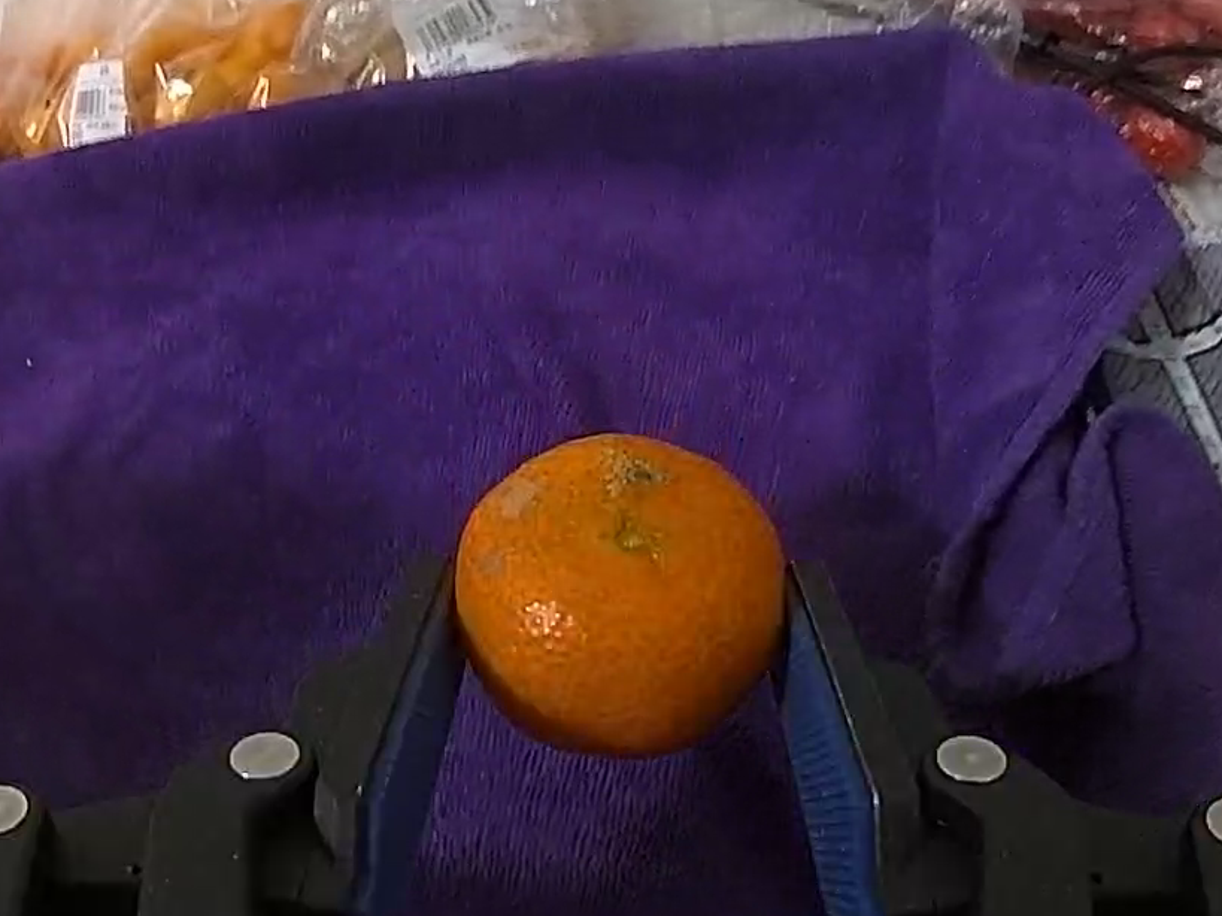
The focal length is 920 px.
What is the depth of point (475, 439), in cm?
18.9
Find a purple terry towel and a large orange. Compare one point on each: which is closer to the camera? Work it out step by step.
Purple terry towel: at (155, 422), depth ≈ 21.0 cm
Large orange: at (619, 572), depth ≈ 10.0 cm
Compare the depths: 10.0 < 21.0
Closer to the camera: large orange
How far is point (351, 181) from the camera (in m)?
0.247
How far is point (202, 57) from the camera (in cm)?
28.9
